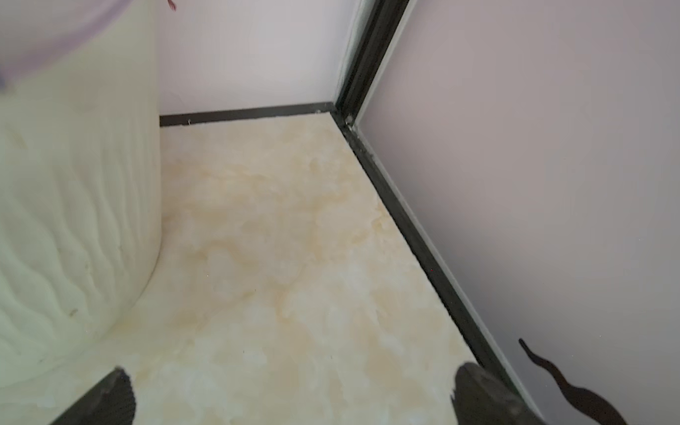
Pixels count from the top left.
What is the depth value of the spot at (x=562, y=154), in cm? 32.3 cm.
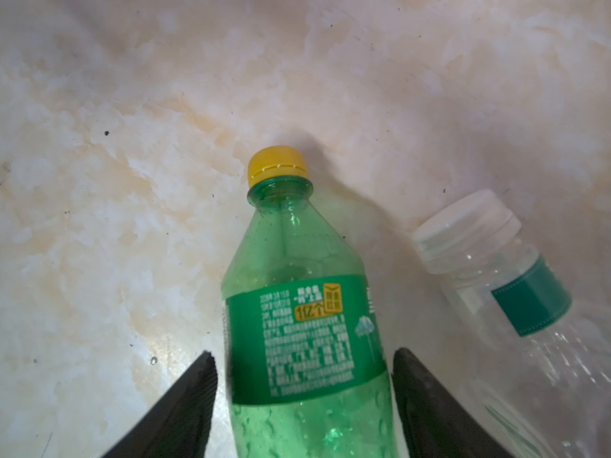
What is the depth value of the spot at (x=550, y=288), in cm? 9.7 cm.
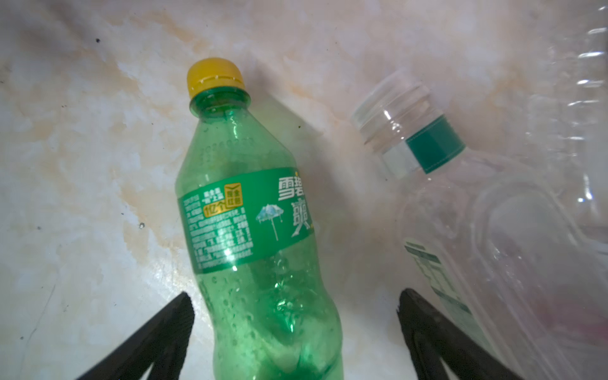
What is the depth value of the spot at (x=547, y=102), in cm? 15.4 cm.
